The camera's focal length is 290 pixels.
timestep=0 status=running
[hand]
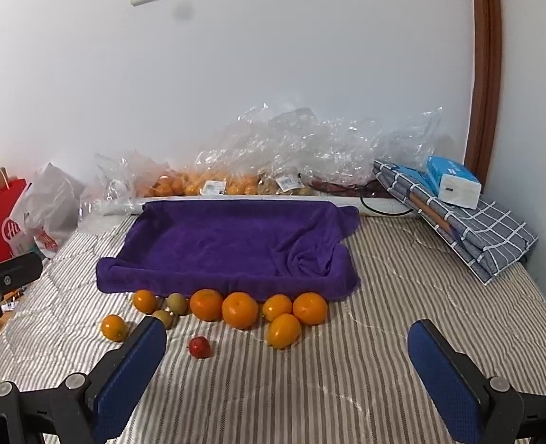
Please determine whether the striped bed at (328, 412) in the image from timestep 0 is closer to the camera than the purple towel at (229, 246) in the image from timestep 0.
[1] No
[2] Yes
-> 2
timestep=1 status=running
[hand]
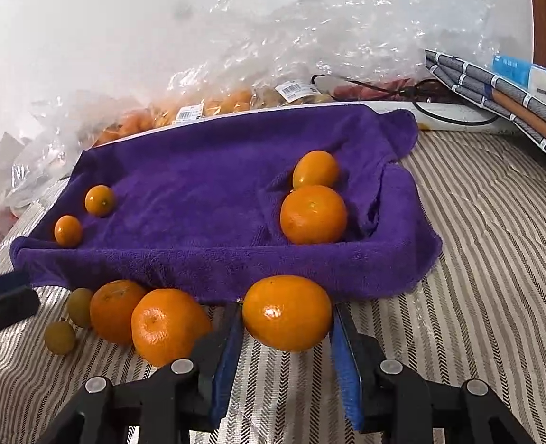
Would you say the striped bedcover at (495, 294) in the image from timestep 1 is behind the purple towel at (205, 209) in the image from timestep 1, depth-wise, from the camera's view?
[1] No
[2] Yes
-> 1
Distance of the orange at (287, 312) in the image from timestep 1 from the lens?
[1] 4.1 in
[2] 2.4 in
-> 1
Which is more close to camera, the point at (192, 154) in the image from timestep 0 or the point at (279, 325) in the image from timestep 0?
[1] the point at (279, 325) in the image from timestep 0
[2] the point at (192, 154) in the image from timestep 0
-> 1
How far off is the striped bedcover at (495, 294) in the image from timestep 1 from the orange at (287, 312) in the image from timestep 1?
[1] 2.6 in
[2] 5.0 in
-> 2
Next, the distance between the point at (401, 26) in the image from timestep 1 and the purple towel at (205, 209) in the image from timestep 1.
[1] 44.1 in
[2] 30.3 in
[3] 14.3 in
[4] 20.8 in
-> 3
